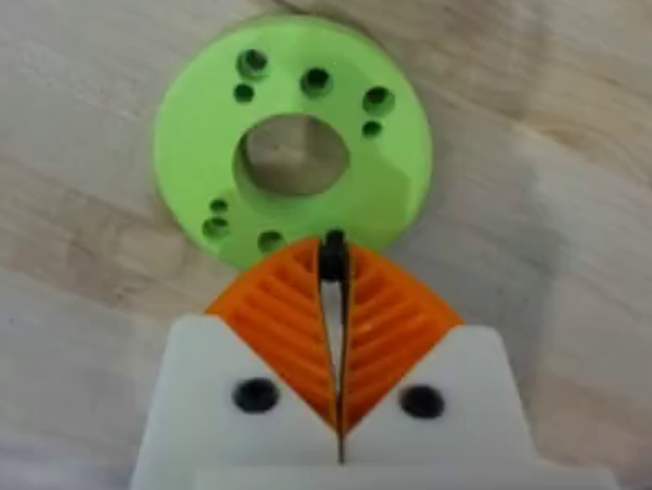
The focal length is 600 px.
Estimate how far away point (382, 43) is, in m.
0.190
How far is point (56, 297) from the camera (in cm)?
23.9
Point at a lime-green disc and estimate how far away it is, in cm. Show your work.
Location: (292, 64)
Endpoints: (154, 155), (424, 119)
Apparent span = sqrt((424 - 154)^2 + (155 - 119)^2) = 272 px
Real span ≈ 8.5 cm
Depth = focal length * real span / apparent span = 600 * 8.5 / 272 = 18.8 cm
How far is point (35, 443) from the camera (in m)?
0.283
